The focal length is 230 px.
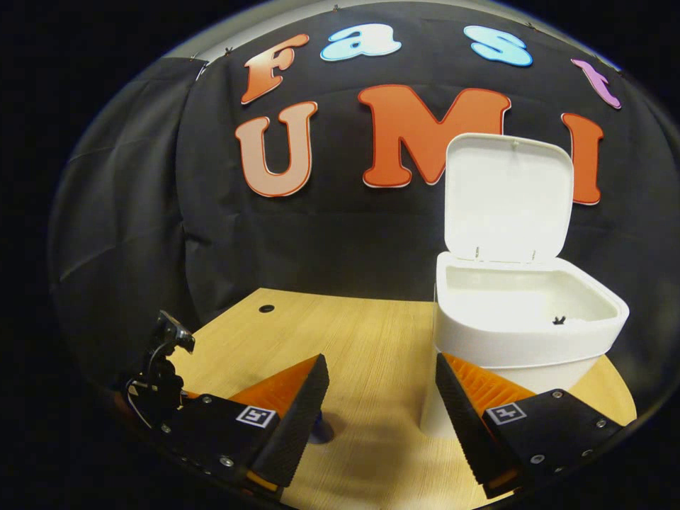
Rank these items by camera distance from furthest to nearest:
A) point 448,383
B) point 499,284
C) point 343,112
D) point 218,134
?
point 218,134 → point 343,112 → point 499,284 → point 448,383

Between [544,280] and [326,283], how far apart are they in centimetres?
61.4

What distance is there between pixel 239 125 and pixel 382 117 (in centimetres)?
44.1

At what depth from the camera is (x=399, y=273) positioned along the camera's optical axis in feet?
2.01

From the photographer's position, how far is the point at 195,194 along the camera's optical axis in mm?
604

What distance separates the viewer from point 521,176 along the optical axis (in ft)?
0.67

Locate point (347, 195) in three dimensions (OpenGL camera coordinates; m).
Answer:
(0.015, 0.165, -0.541)

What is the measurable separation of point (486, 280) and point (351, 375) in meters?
0.34

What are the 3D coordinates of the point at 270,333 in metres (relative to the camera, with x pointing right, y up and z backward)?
(-0.200, -0.242, -0.578)

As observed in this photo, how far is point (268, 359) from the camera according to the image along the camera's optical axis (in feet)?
1.56

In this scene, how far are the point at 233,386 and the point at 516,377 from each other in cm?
51.5

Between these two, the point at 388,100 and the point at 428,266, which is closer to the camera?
the point at 388,100

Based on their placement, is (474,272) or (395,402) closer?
(474,272)

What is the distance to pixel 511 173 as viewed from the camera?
0.21 metres

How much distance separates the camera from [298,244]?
0.69 metres

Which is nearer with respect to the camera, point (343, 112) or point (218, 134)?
point (343, 112)

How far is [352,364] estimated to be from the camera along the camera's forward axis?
441 mm

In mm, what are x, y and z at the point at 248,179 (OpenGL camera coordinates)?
(-287, 259, -621)

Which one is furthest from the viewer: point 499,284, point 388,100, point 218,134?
point 218,134

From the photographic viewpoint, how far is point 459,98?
1.039 feet

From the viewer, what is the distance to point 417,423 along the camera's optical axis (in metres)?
0.26

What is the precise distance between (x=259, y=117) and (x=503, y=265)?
0.70 metres

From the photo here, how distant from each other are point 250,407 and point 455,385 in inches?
3.97
